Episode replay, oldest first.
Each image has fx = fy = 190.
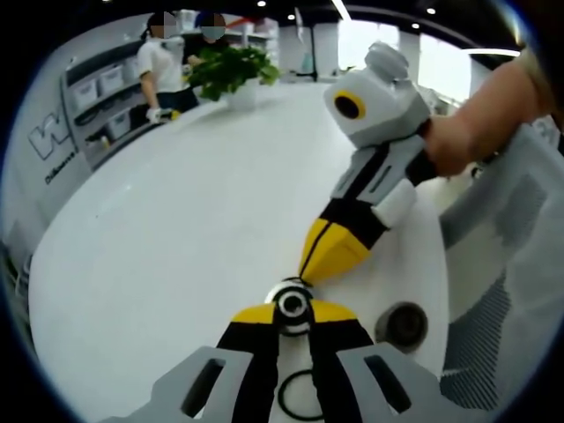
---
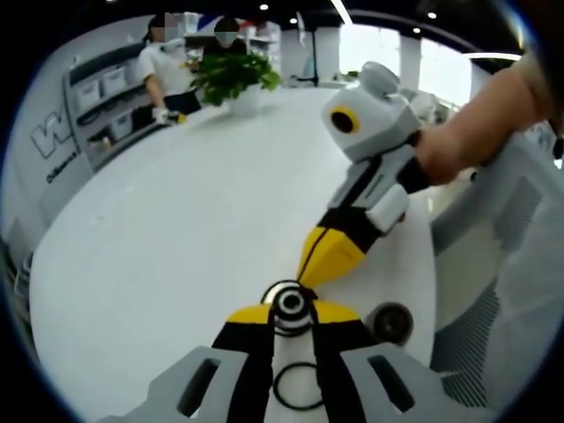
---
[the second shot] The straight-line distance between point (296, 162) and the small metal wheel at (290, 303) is 259mm.
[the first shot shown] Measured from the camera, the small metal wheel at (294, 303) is 117mm away.
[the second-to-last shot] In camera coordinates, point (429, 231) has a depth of 177mm.
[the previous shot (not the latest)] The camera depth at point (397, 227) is 186mm.
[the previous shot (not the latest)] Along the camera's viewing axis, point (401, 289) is 137mm out.
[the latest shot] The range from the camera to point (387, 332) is 108mm.
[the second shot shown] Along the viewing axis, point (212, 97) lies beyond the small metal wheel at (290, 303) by 444mm.
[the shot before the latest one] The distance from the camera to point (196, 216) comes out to 221mm.
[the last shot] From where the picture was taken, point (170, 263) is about 188mm away.
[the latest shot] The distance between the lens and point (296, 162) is 334mm.
